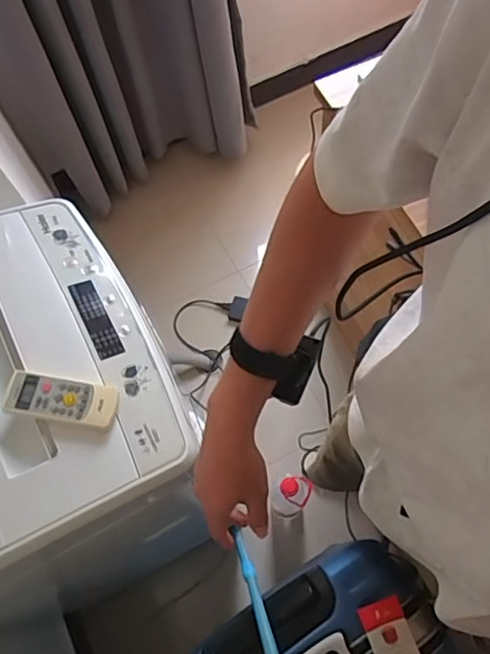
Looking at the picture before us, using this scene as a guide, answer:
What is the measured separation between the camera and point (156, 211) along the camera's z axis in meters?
2.033

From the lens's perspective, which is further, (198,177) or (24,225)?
(198,177)

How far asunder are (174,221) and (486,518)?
6.030 feet

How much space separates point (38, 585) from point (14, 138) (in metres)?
1.403

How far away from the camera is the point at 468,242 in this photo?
0.948 ft

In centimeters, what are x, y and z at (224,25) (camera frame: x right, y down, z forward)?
(-6.1, -92.8, 169.0)

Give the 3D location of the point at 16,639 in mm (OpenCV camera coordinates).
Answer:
(-508, 695, 1149)

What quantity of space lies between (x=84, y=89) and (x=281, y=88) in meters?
0.768

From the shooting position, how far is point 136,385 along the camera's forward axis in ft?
2.296

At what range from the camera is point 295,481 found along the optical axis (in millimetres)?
1179

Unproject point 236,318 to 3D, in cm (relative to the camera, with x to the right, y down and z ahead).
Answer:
(-2.7, -2.5, 170.5)

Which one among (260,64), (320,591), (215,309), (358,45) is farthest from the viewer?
(358,45)

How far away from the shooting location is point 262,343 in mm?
455

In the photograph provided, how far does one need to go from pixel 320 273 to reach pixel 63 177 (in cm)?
171.7

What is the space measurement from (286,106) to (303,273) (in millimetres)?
1859

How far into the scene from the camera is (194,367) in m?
1.644

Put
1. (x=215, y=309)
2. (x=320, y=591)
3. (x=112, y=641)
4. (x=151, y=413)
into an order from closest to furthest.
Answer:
(x=151, y=413)
(x=320, y=591)
(x=112, y=641)
(x=215, y=309)

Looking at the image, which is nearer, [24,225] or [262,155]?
[24,225]

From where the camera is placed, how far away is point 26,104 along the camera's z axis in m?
1.651

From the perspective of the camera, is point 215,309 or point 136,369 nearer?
point 136,369

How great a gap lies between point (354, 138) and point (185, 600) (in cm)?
132.1

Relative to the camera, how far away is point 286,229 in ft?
1.446

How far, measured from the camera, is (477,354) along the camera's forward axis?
11.47 inches
